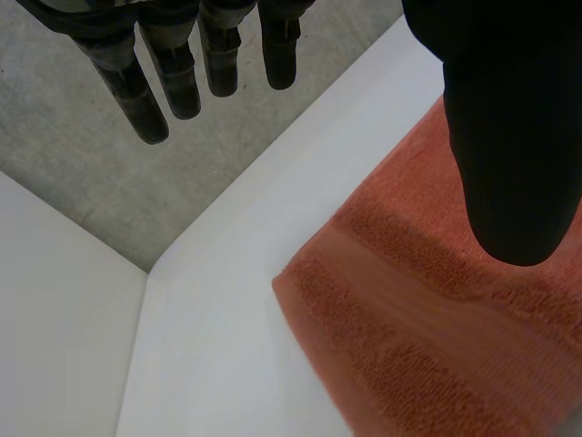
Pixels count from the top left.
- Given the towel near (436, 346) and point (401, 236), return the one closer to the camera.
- It looks like the towel near (436, 346) is nearer.
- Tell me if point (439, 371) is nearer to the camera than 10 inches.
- Yes.
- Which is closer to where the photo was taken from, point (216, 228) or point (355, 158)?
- Point (355, 158) is the nearer one.
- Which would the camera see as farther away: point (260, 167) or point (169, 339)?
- Point (260, 167) is deeper.
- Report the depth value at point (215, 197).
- I'd say 25.2 inches.
